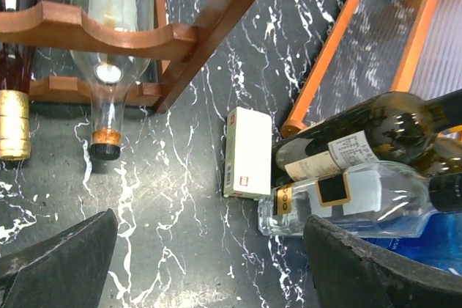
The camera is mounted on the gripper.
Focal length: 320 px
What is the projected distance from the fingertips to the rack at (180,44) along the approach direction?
17.4 centimetres
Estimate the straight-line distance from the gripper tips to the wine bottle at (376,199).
19.1 centimetres
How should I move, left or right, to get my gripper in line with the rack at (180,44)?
left
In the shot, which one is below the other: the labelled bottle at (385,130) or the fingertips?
the fingertips
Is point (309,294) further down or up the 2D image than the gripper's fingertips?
down
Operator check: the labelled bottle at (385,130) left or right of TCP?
right
